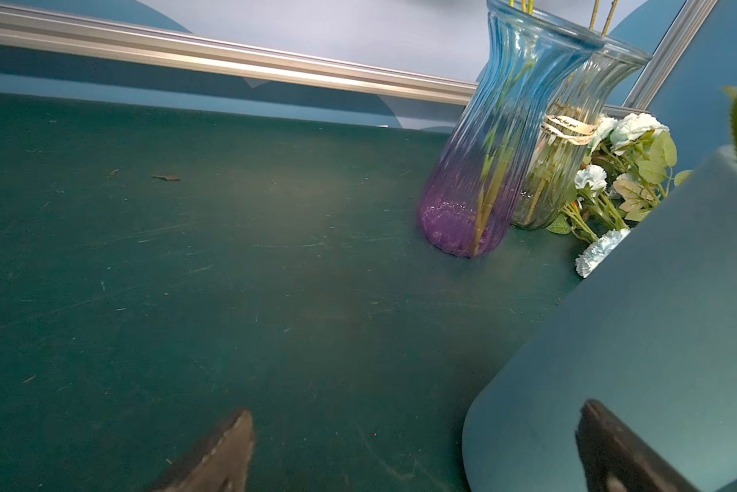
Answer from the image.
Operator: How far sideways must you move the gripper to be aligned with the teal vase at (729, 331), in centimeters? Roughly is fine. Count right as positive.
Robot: 9
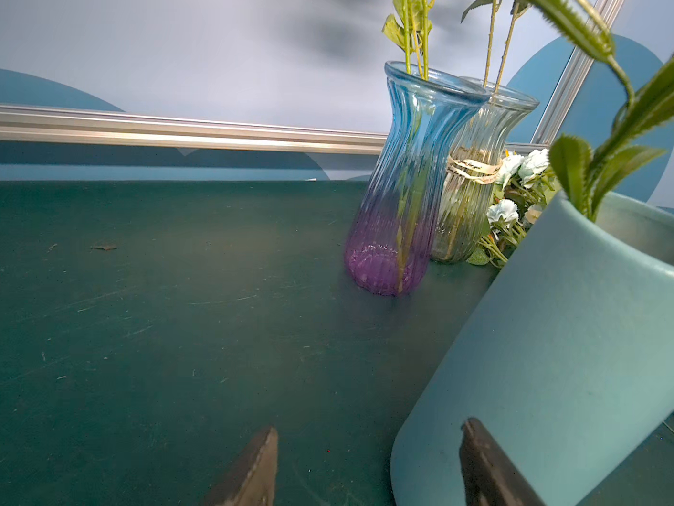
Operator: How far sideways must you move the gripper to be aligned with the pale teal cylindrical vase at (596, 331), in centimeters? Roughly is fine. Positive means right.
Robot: 7
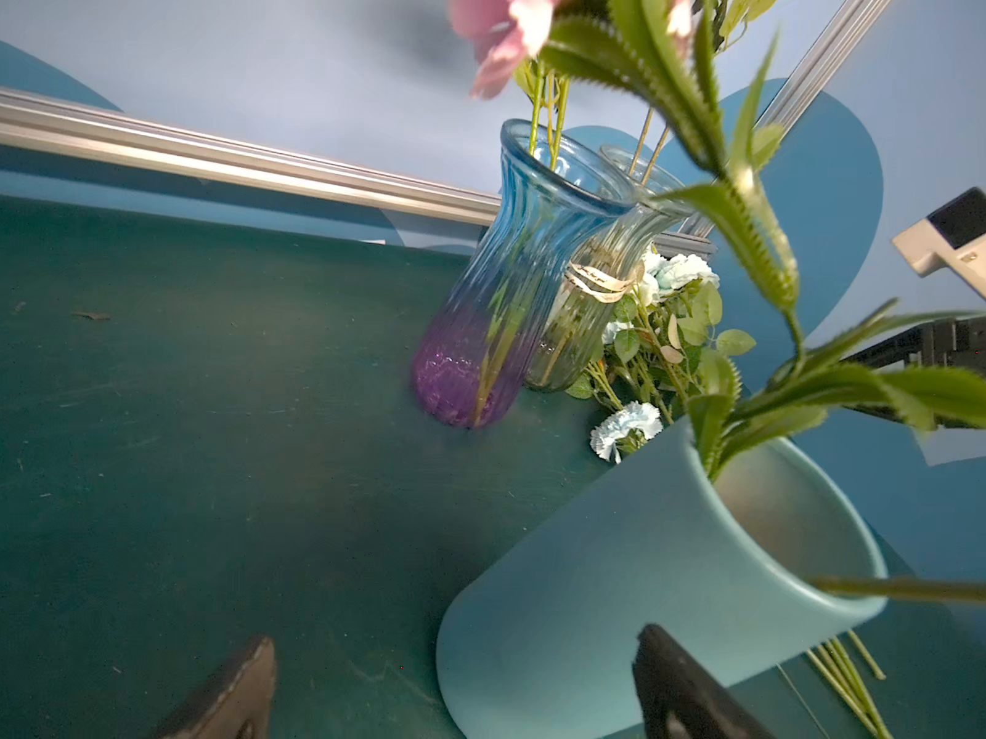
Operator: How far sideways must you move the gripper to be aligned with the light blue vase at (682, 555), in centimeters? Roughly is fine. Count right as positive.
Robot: 7
